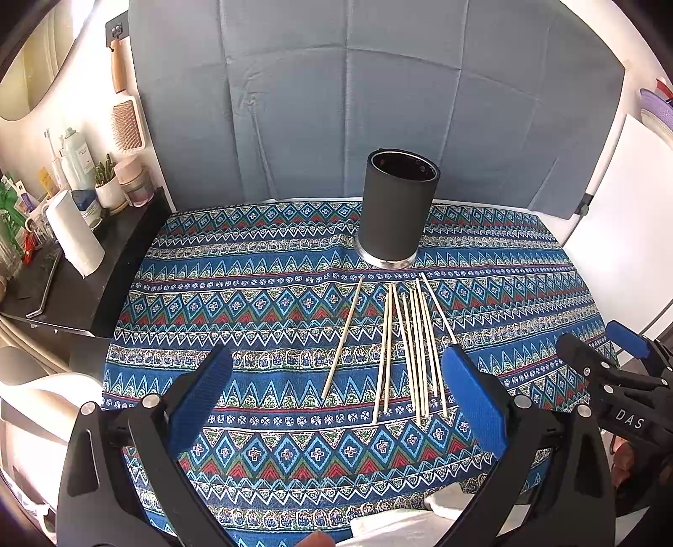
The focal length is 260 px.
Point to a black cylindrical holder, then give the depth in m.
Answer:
(398, 211), 0.348 m

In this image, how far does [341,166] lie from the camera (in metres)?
0.48

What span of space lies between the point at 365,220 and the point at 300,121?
21.5 centimetres

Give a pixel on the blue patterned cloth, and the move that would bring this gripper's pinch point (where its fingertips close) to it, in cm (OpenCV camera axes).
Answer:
[253,295], offset (-12.5, -0.3, 25.2)

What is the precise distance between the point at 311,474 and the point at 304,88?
0.55 metres

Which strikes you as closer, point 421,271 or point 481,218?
point 421,271

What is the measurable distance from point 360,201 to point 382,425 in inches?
16.91

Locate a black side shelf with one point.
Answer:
[63,286]

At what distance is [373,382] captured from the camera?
1.002ft

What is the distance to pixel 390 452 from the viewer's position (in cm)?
24.7

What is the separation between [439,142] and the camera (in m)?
0.44

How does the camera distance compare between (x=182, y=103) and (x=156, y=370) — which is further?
(x=182, y=103)

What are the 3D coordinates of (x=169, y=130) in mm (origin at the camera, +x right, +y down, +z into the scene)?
(-319, -277, 367)

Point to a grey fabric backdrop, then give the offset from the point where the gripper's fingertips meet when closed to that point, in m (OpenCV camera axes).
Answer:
[358,105], offset (0.040, -0.327, 0.251)

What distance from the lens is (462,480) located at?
21.3 centimetres

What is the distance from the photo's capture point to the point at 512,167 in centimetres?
48.1

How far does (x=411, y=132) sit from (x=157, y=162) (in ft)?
1.70

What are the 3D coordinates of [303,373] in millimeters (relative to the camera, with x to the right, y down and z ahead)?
(-40, 126, 310)

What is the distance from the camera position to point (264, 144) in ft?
1.40

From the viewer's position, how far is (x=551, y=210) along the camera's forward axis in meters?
0.58
